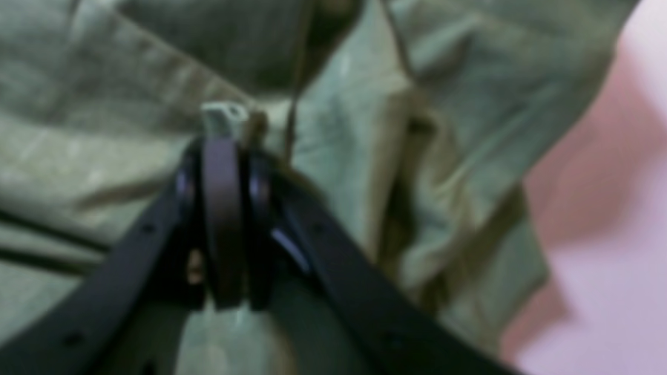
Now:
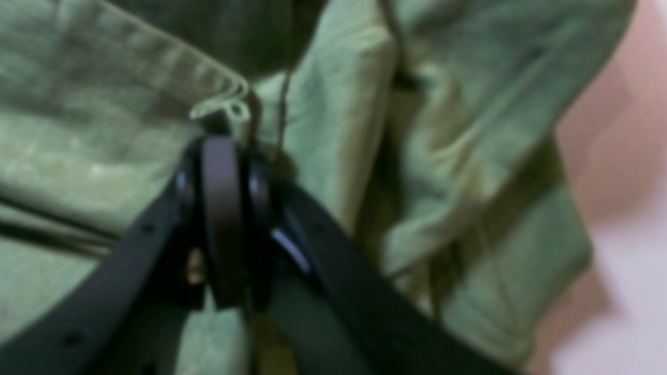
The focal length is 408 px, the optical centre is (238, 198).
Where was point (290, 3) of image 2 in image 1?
moved
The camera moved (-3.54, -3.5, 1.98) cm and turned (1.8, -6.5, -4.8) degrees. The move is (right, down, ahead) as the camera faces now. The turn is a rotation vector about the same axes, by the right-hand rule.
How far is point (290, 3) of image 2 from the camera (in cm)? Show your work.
In image 1: it moved, so can't triangulate
Estimated depth ~ 11.1 cm
